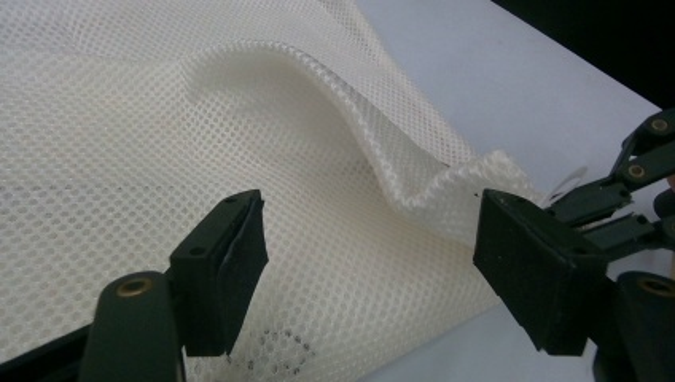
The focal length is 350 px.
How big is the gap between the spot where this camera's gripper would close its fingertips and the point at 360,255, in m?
0.061

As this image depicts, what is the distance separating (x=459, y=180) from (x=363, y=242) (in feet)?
0.182

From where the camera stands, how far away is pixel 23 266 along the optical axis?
0.140 metres

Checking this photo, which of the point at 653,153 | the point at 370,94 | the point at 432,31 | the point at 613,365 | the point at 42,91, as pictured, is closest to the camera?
the point at 613,365

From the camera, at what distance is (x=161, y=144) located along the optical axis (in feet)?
0.618

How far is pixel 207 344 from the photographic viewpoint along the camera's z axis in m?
0.072

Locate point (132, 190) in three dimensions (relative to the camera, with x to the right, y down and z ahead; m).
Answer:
(-0.100, -0.001, 0.168)

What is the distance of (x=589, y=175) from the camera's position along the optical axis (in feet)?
0.926

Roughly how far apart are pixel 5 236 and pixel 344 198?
5.93 inches

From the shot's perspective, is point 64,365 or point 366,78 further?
point 366,78

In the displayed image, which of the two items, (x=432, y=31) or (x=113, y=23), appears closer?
(x=113, y=23)

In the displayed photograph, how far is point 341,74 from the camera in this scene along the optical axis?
260 millimetres

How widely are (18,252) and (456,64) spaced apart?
1.074ft

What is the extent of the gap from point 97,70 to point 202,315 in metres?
0.196

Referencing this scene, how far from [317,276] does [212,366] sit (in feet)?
0.190

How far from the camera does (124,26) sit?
0.224 meters

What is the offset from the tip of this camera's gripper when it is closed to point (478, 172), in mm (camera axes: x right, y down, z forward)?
(52, -16, 37)

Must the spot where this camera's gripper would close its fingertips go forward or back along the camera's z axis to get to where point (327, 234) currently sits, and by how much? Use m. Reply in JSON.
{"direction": "forward", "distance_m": 0.061}

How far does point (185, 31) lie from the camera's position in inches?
9.40

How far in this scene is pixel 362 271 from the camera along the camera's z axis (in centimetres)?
16.6

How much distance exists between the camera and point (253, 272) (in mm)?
93

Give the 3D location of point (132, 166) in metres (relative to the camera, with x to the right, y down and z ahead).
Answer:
(-0.105, -0.013, 0.176)

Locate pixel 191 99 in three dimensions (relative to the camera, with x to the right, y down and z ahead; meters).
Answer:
(-0.086, -0.054, 0.203)

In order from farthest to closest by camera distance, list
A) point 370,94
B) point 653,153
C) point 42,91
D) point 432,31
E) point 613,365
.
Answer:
point 432,31
point 370,94
point 42,91
point 653,153
point 613,365

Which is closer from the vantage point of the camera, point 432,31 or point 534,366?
point 534,366

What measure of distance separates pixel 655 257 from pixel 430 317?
0.698 feet

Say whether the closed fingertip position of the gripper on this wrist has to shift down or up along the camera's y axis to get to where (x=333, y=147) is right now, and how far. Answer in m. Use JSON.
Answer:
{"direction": "up", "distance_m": 0.032}
